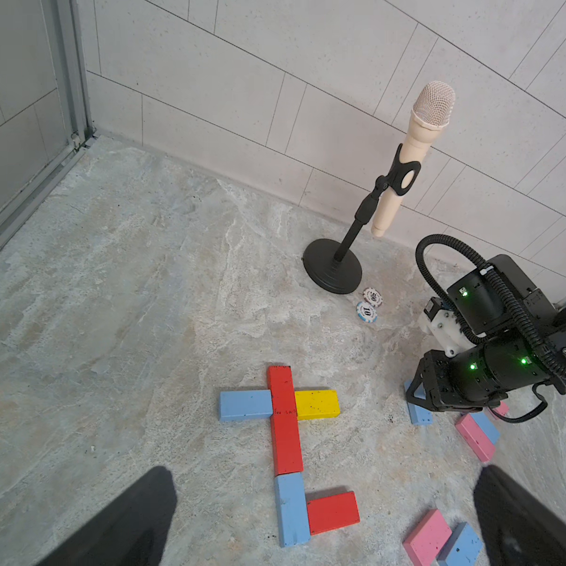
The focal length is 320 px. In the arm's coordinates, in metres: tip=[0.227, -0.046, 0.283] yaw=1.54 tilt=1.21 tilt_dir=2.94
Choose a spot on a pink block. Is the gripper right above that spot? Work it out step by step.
Pink block: at (431, 533)
Spot straight below the gripper: (205, 548)
Gap right in the image ≈ 0.252 m
Gap up in the image ≈ 0.018 m
Image right, in the arm's axes = (cos(yaw), sin(yaw)) = (cos(1.54), sin(1.54)) = (0.031, 1.000)
Image up, in the arm's axes = (-sin(yaw), cos(yaw)) = (-1.000, 0.031)
Move = gap right * image right + gap up * image up = 0.252 * (0.031, 1.000) + 0.018 * (-1.000, 0.031) = (-0.010, 0.253) m
Target = tip + move = (0.227, -0.046) + (-0.010, 0.253) = (0.217, 0.207) m
Length of the move = sqrt((-0.010)^2 + 0.253^2) = 0.253 m
Lined up (within 0.02 m)? 0.253 >= 0.02, so no
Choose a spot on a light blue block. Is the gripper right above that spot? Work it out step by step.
Light blue block: at (463, 547)
Spot straight below the gripper: (205, 548)
Gap right in the image ≈ 0.298 m
Gap up in the image ≈ 0.007 m
Image right, in the arm's axes = (cos(yaw), sin(yaw)) = (cos(1.54), sin(1.54)) = (0.031, 1.000)
Image up, in the arm's axes = (-sin(yaw), cos(yaw)) = (-1.000, 0.031)
Move = gap right * image right + gap up * image up = 0.298 * (0.031, 1.000) + 0.007 * (-1.000, 0.031) = (0.002, 0.298) m
Target = tip + move = (0.227, -0.046) + (0.002, 0.298) = (0.229, 0.252) m
Length of the move = sqrt(0.002^2 + 0.298^2) = 0.298 m
Lined up (within 0.02 m)? 0.298 >= 0.02, so no
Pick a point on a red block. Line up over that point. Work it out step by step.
Red block: at (331, 511)
Spot straight below the gripper: (205, 548)
Gap right in the image ≈ 0.122 m
Gap up in the image ≈ 0.032 m
Image right, in the arm's axes = (cos(yaw), sin(yaw)) = (cos(1.54), sin(1.54)) = (0.031, 1.000)
Image up, in the arm's axes = (-sin(yaw), cos(yaw)) = (-1.000, 0.031)
Move = gap right * image right + gap up * image up = 0.122 * (0.031, 1.000) + 0.032 * (-1.000, 0.031) = (-0.028, 0.123) m
Target = tip + move = (0.227, -0.046) + (-0.028, 0.123) = (0.199, 0.077) m
Length of the move = sqrt((-0.028)^2 + 0.123^2) = 0.126 m
Lined up before moving (within 0.02 m)? 0.126 >= 0.02, so no
